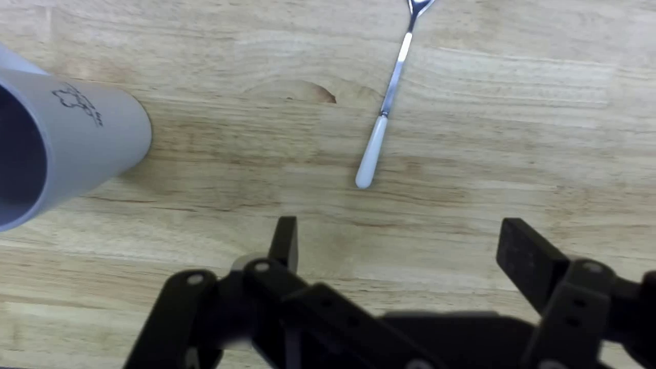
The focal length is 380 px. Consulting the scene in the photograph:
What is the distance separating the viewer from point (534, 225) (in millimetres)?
331

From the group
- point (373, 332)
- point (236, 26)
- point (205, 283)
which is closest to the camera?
point (373, 332)

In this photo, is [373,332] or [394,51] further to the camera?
[394,51]

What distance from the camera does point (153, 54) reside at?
29.5cm

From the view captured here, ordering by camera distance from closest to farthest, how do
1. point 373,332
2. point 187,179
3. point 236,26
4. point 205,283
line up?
1. point 373,332
2. point 205,283
3. point 236,26
4. point 187,179

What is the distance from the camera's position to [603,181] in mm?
321

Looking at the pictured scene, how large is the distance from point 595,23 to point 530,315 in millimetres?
256

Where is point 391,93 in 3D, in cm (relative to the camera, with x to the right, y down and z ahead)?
(5.0, -7.5, 30.2)

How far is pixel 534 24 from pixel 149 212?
1.148ft

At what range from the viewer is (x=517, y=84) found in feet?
0.990

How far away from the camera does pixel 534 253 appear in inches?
5.20

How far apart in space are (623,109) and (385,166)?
0.198m

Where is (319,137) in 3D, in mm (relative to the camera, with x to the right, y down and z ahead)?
(-8, -41, 311)

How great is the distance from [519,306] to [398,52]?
0.256m

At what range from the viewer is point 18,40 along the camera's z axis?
292 mm

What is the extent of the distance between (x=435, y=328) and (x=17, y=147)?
0.949 ft

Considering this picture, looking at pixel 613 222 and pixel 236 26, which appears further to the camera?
pixel 613 222

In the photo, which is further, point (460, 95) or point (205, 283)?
point (460, 95)

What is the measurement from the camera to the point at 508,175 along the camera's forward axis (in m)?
0.320

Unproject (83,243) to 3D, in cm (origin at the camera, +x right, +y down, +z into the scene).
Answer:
(-21.7, 5.0, 33.2)

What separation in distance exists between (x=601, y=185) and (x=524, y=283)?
9.67 inches

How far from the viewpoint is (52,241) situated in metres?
0.331

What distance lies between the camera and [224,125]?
0.309 meters
